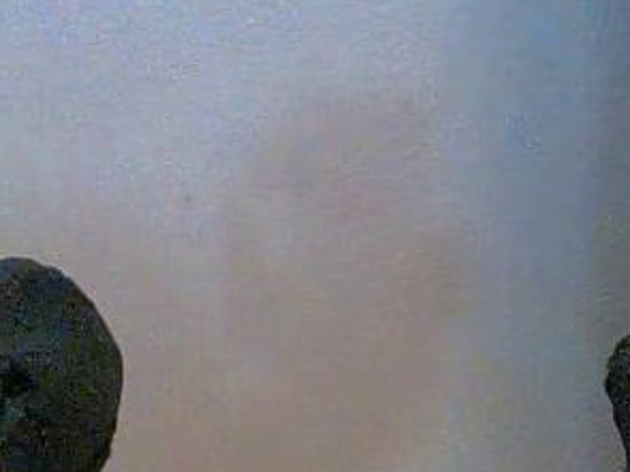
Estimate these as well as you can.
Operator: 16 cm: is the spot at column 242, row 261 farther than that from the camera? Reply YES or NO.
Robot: YES
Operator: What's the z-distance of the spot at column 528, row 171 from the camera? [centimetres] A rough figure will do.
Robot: 34
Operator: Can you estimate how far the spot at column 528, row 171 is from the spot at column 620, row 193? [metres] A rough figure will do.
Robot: 0.04
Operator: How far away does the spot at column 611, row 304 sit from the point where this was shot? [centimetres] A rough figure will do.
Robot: 39
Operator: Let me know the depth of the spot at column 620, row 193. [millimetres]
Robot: 346
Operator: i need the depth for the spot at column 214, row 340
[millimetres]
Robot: 424
